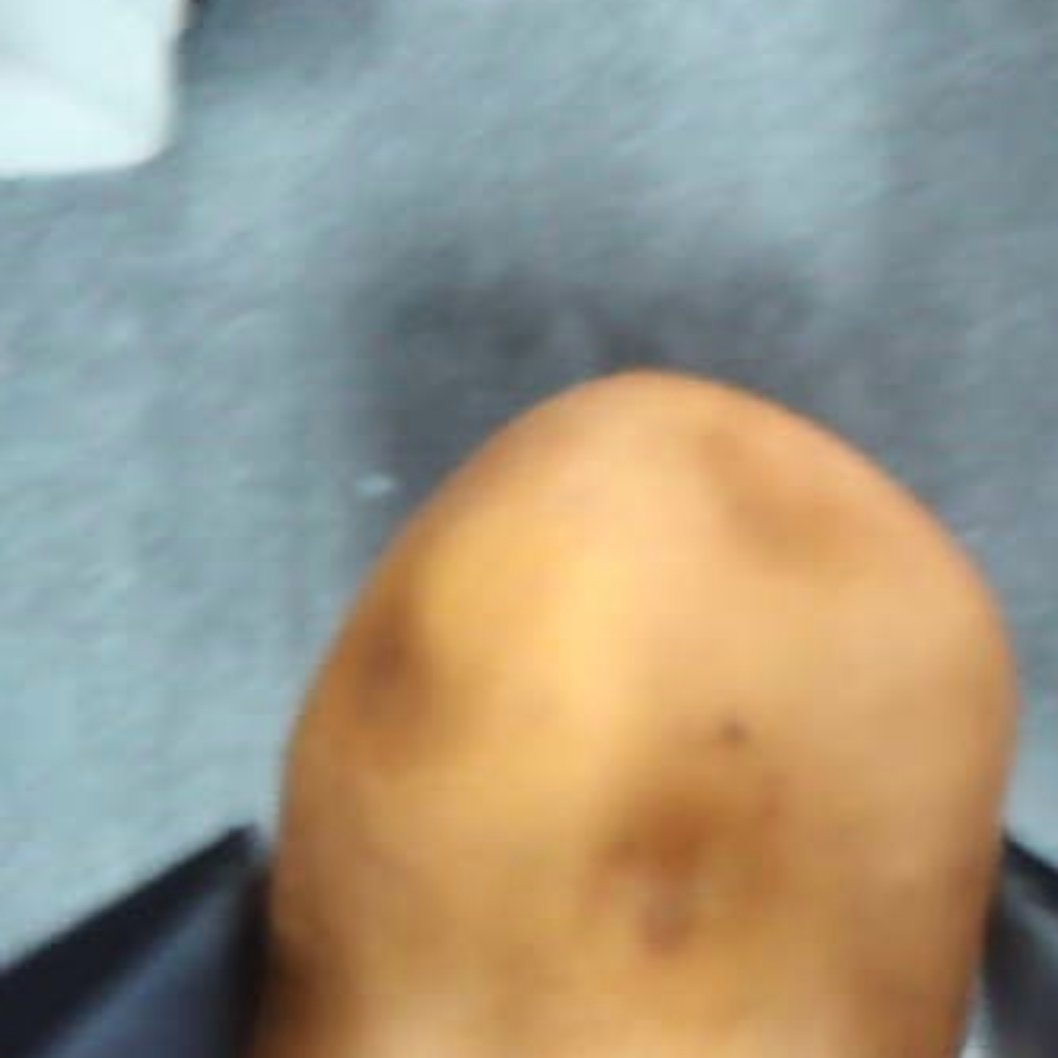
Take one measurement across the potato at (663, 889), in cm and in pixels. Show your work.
True size ≈ 5.3 cm
Opposite edges: (279, 830), (979, 939)
Size in pixels = sqrt((979 - 279)^2 + (939 - 830)^2) = 708 px
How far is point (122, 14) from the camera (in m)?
0.120
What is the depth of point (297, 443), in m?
0.162
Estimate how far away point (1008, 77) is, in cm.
14.8
